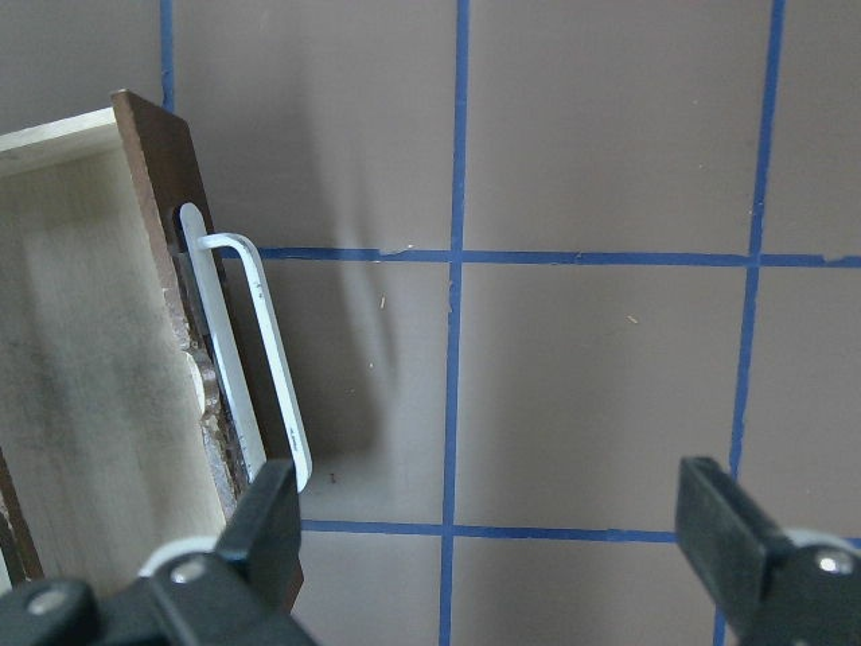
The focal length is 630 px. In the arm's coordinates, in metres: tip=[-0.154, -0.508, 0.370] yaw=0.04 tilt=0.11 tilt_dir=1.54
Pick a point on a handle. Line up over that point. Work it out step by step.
Handle: at (202, 242)
Going straight down, the gripper lands at: (462, 327)
Error right in the image: about -0.151 m
Error up in the image: about 0.066 m
Image right, in the arm's axes = (cos(yaw), sin(yaw)) = (cos(0.04), sin(0.04)) = (0.999, 0.040)
Image up, in the arm's axes = (-sin(yaw), cos(yaw)) = (-0.040, 0.999)
Move = error right * image right + error up * image up = -0.151 * (0.999, 0.040) + 0.066 * (-0.040, 0.999) = (-0.153, 0.060) m
Target = tip + move = (-0.154, -0.508) + (-0.153, 0.060) = (-0.307, -0.448) m
Length of the move = sqrt((-0.153)^2 + 0.060^2) = 0.164 m
Lined up before the move (within 0.02 m)? 0.164 >= 0.02, so no
